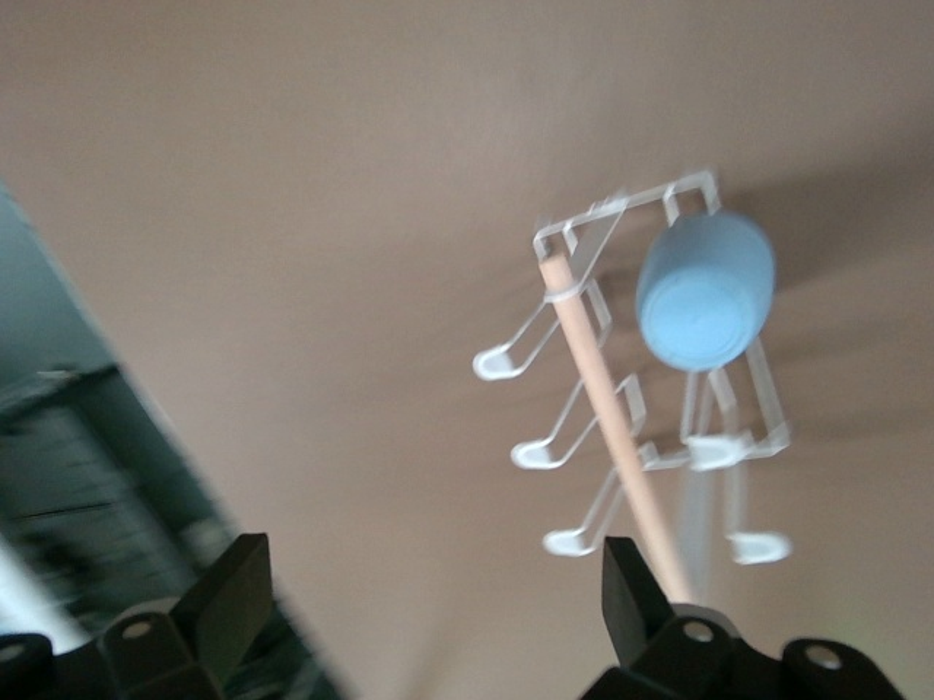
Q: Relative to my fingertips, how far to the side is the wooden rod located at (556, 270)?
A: Around 0.051 metres to the right.
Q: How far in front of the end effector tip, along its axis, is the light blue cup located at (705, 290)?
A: Approximately 0.101 metres.
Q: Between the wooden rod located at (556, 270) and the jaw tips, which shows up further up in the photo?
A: The wooden rod located at (556, 270) is further up in the photo.
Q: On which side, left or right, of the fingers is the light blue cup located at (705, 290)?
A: The light blue cup located at (705, 290)? right.
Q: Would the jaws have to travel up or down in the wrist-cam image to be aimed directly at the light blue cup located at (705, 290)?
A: Up, in the image.
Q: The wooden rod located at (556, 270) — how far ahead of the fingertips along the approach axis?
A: 0.116 metres along the approach axis.
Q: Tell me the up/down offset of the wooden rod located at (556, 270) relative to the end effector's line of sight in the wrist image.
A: The wooden rod located at (556, 270) is 0.094 metres up.
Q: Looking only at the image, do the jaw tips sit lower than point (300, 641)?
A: No.
